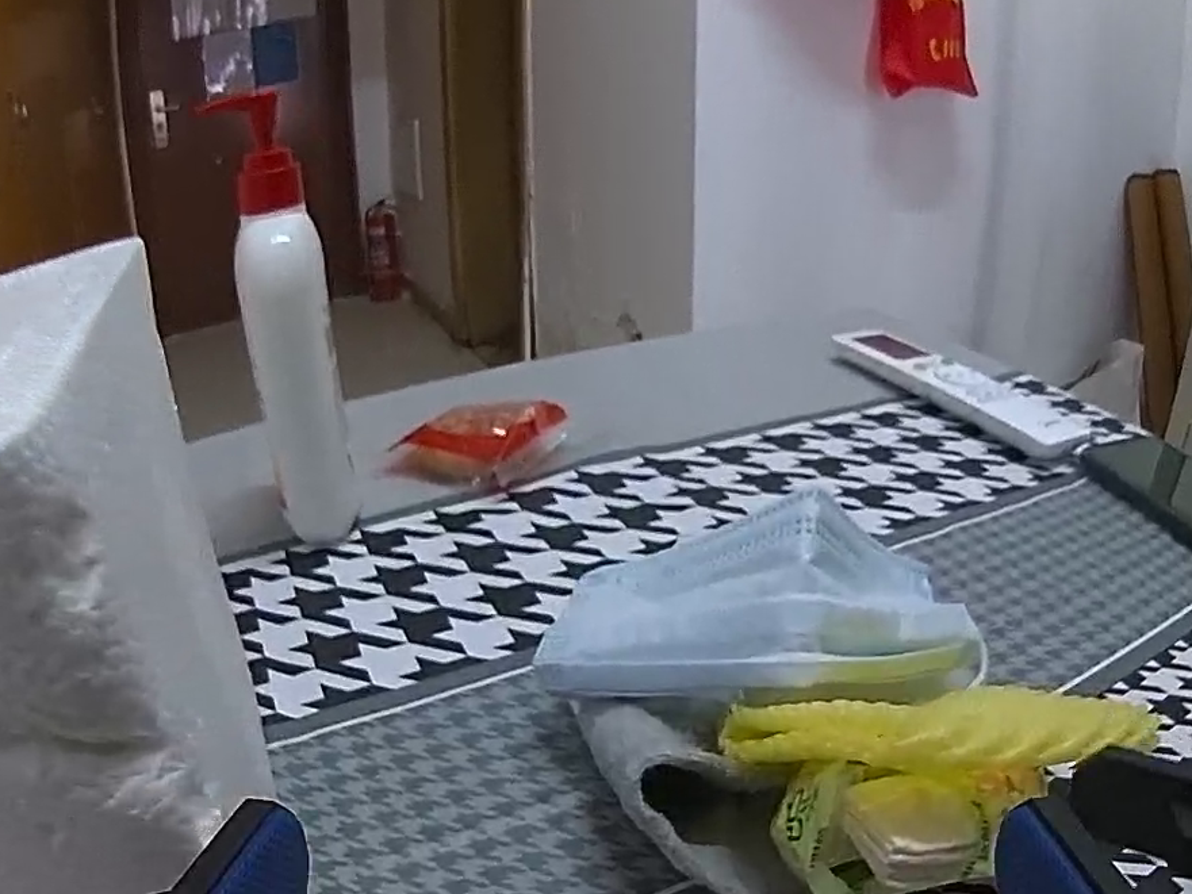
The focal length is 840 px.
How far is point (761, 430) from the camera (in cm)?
45.5
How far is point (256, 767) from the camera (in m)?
0.199
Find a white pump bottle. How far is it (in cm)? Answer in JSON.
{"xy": [292, 352], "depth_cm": 30.8}
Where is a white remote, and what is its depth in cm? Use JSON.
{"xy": [982, 392], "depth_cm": 45.4}
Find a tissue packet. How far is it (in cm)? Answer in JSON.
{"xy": [895, 832], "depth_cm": 16.7}
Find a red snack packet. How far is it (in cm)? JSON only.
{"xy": [482, 440], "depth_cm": 39.5}
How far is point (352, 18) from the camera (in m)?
2.907
